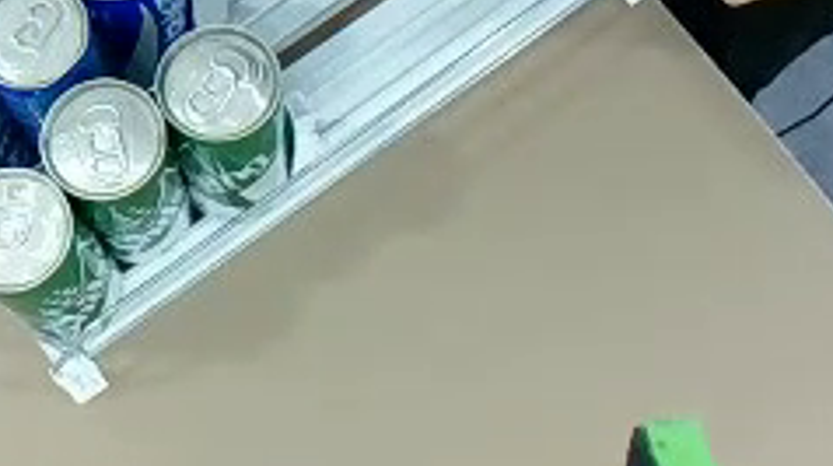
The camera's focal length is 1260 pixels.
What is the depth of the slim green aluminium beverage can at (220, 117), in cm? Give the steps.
Actual span ≈ 4.4 cm
Opposite edges: (177, 132), (280, 98)
Span in pixels = √((280 − 177)² + (132 − 98)²) = 108 px
Distance from the camera = focal length × actual span / span in pixels = 1260 × 4.4 / 108 = 51.3 cm
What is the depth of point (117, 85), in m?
0.516
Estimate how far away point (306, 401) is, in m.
0.608
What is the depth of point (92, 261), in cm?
55.0
